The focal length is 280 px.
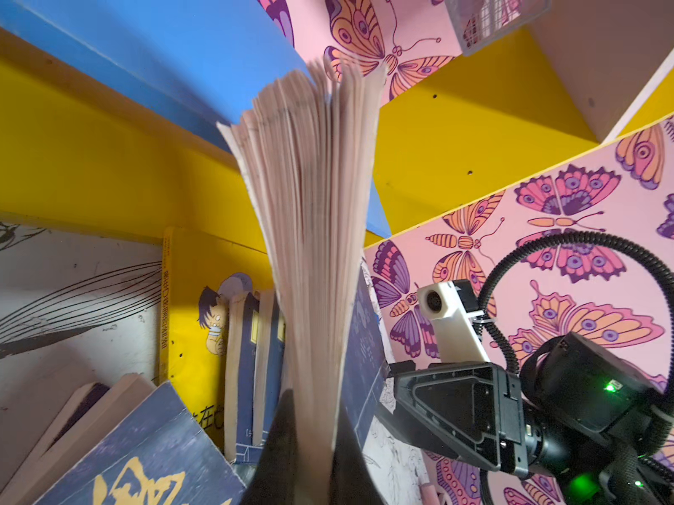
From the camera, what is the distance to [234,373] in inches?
9.04

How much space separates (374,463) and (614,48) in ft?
1.770

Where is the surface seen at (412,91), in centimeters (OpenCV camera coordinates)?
(11.7, -24.1, 45.9)

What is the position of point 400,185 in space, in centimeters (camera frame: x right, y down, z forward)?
(9.7, -9.8, 45.3)

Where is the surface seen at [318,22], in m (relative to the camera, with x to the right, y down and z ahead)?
(-0.030, -0.332, 0.427)

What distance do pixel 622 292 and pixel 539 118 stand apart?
0.418 m

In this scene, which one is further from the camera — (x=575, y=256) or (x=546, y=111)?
(x=575, y=256)

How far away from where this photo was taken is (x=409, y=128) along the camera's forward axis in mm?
456

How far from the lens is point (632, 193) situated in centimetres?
60.5

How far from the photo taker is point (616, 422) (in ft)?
0.796

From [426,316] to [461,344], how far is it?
37 mm

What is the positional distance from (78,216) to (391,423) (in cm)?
29.6

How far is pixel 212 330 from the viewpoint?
24.9 cm

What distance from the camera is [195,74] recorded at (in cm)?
14.4

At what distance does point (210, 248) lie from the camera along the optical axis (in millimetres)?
270

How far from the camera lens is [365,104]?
7.1cm

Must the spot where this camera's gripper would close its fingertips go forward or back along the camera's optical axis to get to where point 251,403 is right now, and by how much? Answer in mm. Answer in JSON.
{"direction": "forward", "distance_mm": 139}

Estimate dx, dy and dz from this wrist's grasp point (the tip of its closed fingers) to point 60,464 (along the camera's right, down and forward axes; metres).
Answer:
(-0.115, 0.042, 0.024)

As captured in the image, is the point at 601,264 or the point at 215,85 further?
the point at 601,264

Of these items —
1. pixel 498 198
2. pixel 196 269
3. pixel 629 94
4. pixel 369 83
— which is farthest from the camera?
pixel 498 198

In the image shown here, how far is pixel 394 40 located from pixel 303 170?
0.543 m

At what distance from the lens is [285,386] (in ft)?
0.857

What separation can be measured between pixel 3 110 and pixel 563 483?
50.8cm

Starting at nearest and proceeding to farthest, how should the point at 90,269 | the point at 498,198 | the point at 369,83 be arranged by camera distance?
the point at 369,83
the point at 90,269
the point at 498,198

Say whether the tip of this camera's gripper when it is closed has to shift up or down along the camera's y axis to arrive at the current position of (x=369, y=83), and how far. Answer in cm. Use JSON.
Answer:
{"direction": "up", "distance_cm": 8.9}

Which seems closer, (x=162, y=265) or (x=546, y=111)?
(x=162, y=265)

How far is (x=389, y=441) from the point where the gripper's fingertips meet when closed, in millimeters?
509
